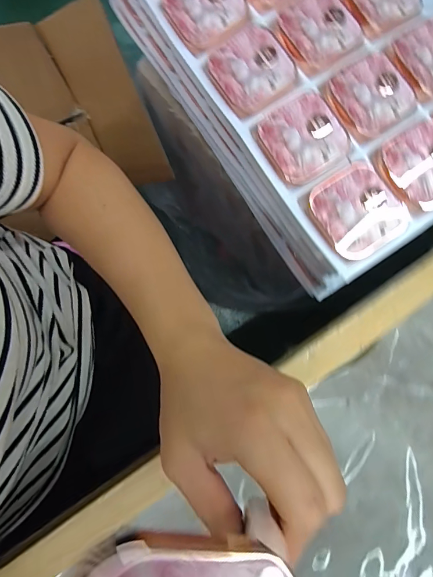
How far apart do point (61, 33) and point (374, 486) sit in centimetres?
83.0

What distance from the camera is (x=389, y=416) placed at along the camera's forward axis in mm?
340

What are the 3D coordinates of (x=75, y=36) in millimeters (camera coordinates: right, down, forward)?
(-265, -488, 593)

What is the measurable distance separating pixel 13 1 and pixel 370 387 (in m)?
1.696

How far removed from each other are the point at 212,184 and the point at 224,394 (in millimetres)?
484

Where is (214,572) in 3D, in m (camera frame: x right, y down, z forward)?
(0.001, 0.082, 0.125)

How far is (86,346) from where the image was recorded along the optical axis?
37.4 cm

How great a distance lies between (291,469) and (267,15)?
0.403m

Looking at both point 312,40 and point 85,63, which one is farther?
point 85,63

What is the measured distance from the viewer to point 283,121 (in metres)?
0.316

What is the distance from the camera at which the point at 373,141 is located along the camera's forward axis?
32.1 cm

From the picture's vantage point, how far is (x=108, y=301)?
429mm

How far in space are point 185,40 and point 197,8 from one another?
3.5 cm

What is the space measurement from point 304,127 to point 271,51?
0.085m

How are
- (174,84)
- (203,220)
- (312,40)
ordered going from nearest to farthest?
(312,40) < (174,84) < (203,220)

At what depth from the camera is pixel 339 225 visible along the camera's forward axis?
0.318m

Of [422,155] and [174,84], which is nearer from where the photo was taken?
[422,155]

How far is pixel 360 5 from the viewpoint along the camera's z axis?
31.3cm

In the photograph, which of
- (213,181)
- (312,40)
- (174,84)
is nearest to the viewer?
(312,40)

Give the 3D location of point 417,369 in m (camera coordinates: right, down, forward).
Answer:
(0.193, 0.068, 0.345)

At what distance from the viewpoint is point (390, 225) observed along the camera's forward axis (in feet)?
1.036

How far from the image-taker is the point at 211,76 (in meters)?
0.322

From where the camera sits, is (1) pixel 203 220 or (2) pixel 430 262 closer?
(2) pixel 430 262
